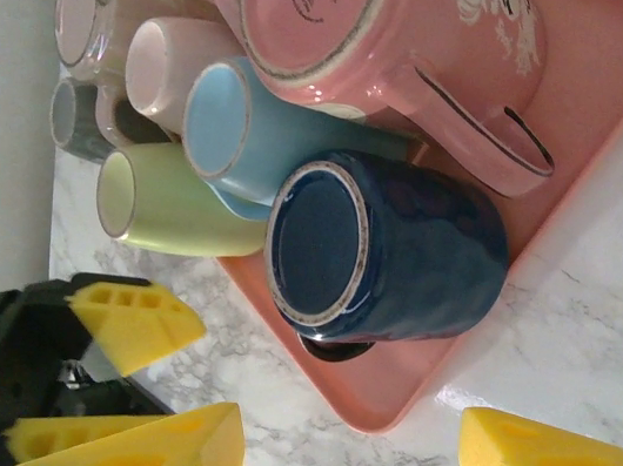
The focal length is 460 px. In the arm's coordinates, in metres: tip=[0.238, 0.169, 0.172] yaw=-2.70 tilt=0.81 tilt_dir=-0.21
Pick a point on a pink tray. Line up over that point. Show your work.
Pink tray: at (605, 31)
Where the gripper would land: (572, 333)
Error right in the image: about 0.018 m
Error up in the image: about 0.135 m
Image right, in the arm's axes = (cos(yaw), sin(yaw)) = (cos(-2.70), sin(-2.70)) = (-0.904, -0.427)
Image up, in the arm's axes = (-sin(yaw), cos(yaw)) = (0.427, -0.904)
Move = error right * image right + error up * image up = 0.018 * (-0.904, -0.427) + 0.135 * (0.427, -0.904) = (0.041, -0.130) m
Goal = tip + move = (0.238, 0.169) + (0.041, -0.130) = (0.279, 0.039) m
Distance to move = sqrt(0.041^2 + (-0.130)^2) = 0.136 m
Lined up before moving (within 0.02 m)? 0.136 >= 0.02, so no
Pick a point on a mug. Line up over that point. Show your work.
Mug: at (156, 207)
Where the gripper would land: (572, 333)
Error right in the image: about -0.209 m
Error up in the image: about 0.067 m
Image right, in the arm's axes = (cos(yaw), sin(yaw)) = (cos(-2.70), sin(-2.70)) = (-0.904, -0.427)
Image up, in the arm's axes = (-sin(yaw), cos(yaw)) = (0.427, -0.904)
Move = error right * image right + error up * image up = -0.209 * (-0.904, -0.427) + 0.067 * (0.427, -0.904) = (0.218, 0.029) m
Goal = tip + move = (0.238, 0.169) + (0.218, 0.029) = (0.456, 0.198) m
Distance to move = sqrt(0.218^2 + 0.029^2) = 0.220 m
Lined up before moving (within 0.02 m)? 0.220 >= 0.02, so no
